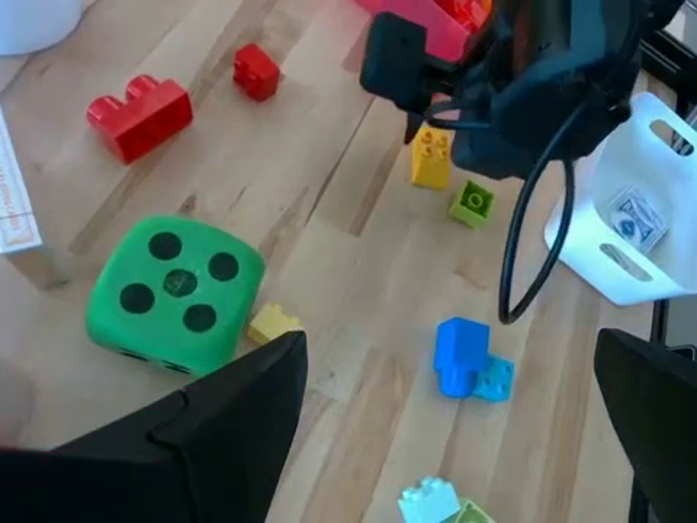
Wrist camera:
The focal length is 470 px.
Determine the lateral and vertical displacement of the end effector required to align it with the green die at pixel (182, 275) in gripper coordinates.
You'd move 14.0 cm left and 3.9 cm down.

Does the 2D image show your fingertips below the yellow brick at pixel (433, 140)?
Yes.

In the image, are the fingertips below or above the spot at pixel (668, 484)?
The fingertips appear above the spot at pixel (668, 484) in the image.

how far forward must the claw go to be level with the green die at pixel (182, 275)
That'd be 14.8 cm.

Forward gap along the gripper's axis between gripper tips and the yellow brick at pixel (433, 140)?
34.9 cm more.

